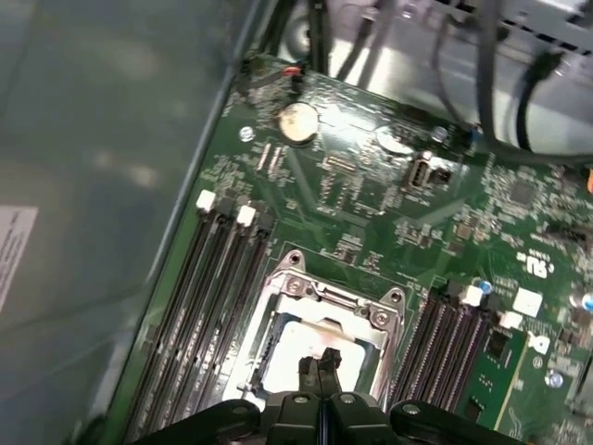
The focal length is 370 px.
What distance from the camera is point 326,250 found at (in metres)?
0.193

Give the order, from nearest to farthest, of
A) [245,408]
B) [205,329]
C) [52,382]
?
[245,408]
[52,382]
[205,329]

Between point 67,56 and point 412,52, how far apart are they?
18.4cm

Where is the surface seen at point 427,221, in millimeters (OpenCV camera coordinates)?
(70, -3, 194)

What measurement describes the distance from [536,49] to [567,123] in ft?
0.150

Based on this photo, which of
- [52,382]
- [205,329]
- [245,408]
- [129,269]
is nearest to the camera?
[245,408]

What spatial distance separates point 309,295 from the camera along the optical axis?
7.39 inches

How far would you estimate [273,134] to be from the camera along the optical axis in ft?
0.636

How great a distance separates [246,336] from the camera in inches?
7.49

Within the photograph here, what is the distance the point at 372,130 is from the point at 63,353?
170 mm

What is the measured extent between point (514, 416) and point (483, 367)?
41mm

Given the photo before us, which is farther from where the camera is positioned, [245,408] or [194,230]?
[194,230]

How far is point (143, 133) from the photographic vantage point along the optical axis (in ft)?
0.425

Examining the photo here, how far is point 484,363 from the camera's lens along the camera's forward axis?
0.179 meters

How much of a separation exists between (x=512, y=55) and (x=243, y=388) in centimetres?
23.7

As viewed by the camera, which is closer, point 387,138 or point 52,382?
point 52,382

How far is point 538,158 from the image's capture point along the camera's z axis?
0.609 ft

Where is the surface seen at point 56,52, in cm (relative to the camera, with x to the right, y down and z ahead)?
(-5.3, -3.9, 8.1)

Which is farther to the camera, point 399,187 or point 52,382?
point 399,187

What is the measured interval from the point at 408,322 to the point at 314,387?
0.083 m

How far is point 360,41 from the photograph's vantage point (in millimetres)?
211

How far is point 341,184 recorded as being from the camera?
194 mm

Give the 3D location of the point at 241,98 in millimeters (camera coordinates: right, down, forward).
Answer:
(-29, -68, 194)
